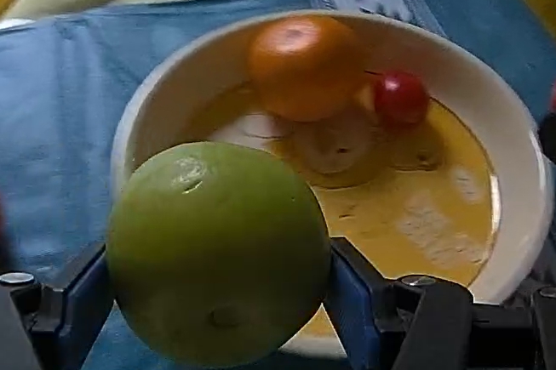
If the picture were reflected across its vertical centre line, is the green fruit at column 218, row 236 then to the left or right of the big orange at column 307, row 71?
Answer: Right
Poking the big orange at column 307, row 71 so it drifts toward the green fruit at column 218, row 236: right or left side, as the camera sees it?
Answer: Right
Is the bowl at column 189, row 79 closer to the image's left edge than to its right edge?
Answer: Yes
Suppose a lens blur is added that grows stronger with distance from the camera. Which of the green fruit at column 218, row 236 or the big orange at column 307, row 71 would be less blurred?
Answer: The green fruit
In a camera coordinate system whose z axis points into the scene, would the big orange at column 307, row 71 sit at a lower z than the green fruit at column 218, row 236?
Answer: No
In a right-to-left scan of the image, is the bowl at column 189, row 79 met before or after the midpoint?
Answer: After
